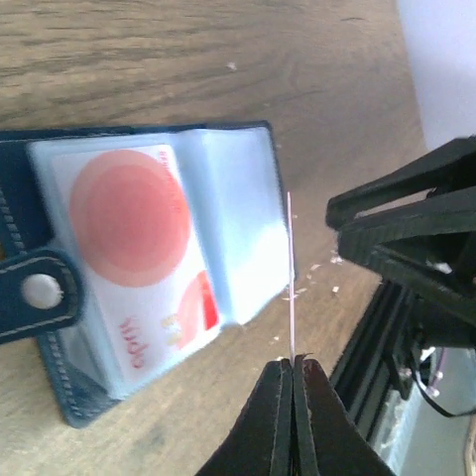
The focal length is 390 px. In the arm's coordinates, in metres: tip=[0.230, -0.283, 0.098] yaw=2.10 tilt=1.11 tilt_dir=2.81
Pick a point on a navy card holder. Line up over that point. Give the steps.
Navy card holder: pixel (36, 295)
Spot straight below the gripper: (109, 363)
Gap right in the picture: about -0.033 m
Gap up in the picture: about 0.023 m
Picture right, in the arm's axes = (cos(yaw), sin(yaw)) = (cos(2.10), sin(2.10)) = (-0.505, 0.863)
Picture up, in the arm's axes = (-sin(yaw), cos(yaw)) = (-0.863, -0.505)
Move = gap right * picture right + gap up * picture up = -0.033 * (-0.505, 0.863) + 0.023 * (-0.863, -0.505) = (-0.003, -0.040) m
Target = tip + move = (0.230, -0.283) + (-0.003, -0.040) = (0.227, -0.323) m
Length of the move = sqrt((-0.003)^2 + (-0.040)^2) = 0.040 m
Lined up to begin with (within 0.02 m)? 0.040 >= 0.02, so no
